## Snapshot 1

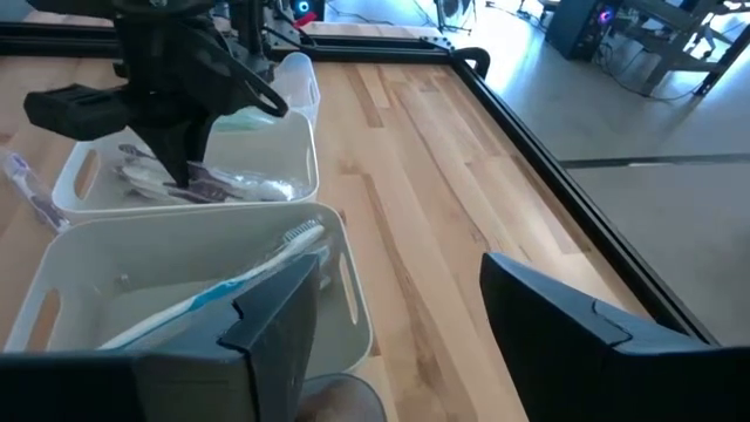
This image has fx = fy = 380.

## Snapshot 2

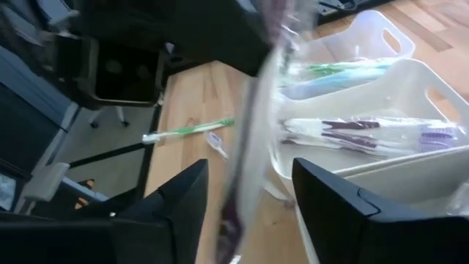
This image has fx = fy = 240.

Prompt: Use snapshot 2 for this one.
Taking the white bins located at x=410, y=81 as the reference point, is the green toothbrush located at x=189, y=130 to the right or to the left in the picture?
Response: left

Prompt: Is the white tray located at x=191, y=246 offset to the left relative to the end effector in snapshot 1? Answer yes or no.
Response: Yes

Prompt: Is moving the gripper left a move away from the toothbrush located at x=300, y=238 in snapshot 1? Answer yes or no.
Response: No

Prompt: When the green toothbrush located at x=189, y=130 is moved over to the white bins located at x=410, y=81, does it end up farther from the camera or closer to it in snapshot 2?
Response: closer

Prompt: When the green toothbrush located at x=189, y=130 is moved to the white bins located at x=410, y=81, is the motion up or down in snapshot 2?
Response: up

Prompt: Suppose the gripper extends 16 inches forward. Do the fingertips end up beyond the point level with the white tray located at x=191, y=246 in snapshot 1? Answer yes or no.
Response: Yes

